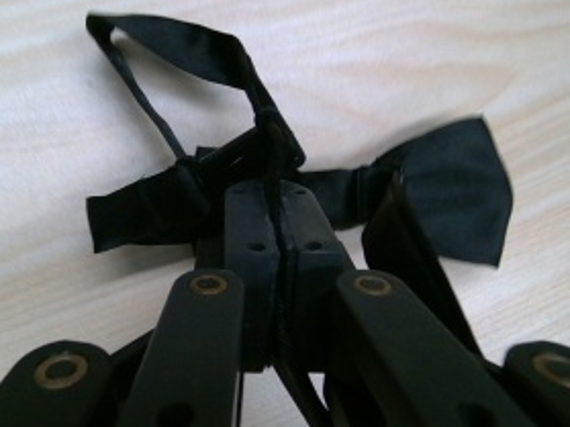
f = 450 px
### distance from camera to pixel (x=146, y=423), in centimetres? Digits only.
4.8

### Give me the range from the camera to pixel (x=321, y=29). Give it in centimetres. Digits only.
15.8

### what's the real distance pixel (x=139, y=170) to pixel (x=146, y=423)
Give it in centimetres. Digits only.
9.9

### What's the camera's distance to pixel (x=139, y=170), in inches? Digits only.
5.3

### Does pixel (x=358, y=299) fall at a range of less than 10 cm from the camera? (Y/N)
Y

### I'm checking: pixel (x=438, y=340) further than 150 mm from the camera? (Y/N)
N

